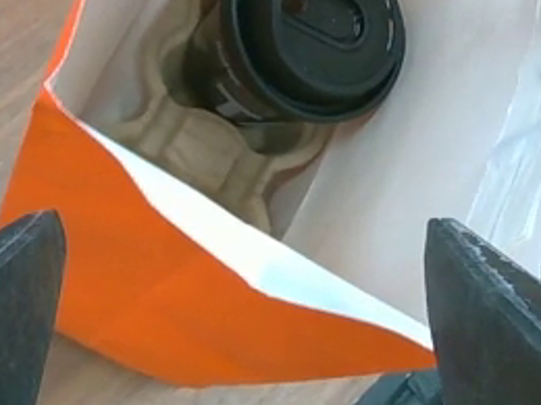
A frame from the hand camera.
Query: The surface at (517, 281) is how far from the camera?
a) 8 cm
b) 11 cm
c) 16 cm
Result: b) 11 cm
Query: The surface at (190, 59) is how far from the camera?
a) 10 cm
b) 20 cm
c) 39 cm
d) 77 cm
Result: c) 39 cm
Query: The surface at (390, 347) is how far from the camera?
a) 32 cm
b) 18 cm
c) 57 cm
d) 101 cm
Result: b) 18 cm
Query: The surface at (396, 42) is how far from the camera?
a) 35 cm
b) 16 cm
c) 76 cm
Result: a) 35 cm
Query: The surface at (157, 343) is how far from the camera?
a) 17 cm
b) 56 cm
c) 102 cm
d) 31 cm
Result: d) 31 cm
